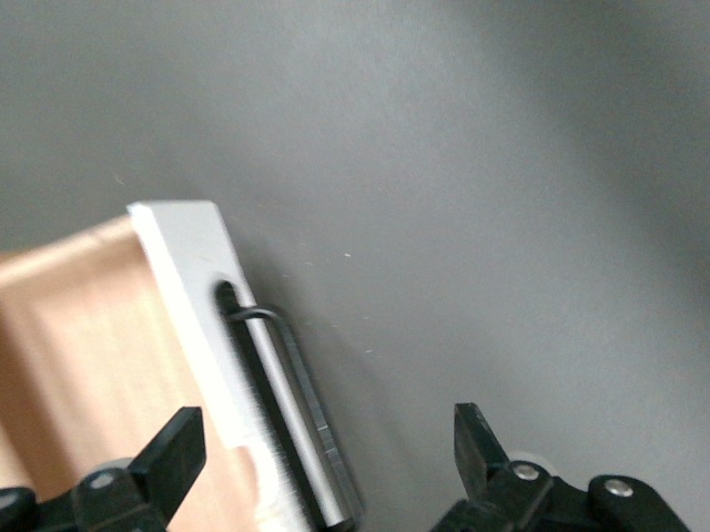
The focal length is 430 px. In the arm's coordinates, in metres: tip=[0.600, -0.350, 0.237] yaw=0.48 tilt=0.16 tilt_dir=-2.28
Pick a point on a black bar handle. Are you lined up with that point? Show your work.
Black bar handle: at (300, 409)
Going straight down, the gripper lands at: (385, 300)
Gap right in the picture: about -0.043 m
Gap up in the picture: about -0.041 m
Picture right, in the arm's axes = (cos(yaw), sin(yaw)) = (cos(0.48), sin(0.48)) = (0.887, 0.462)
Picture up, in the arm's axes = (-sin(yaw), cos(yaw)) = (-0.462, 0.887)
Move = gap right * picture right + gap up * picture up = -0.043 * (0.887, 0.462) + (-0.041) * (-0.462, 0.887) = (-0.019, -0.056) m
Goal = tip + move = (0.600, -0.350) + (-0.019, -0.056) = (0.581, -0.406) m
Distance to move = sqrt((-0.019)^2 + (-0.056)^2) = 0.059 m
Lined up (within 0.02 m)? 0.059 >= 0.02, so no
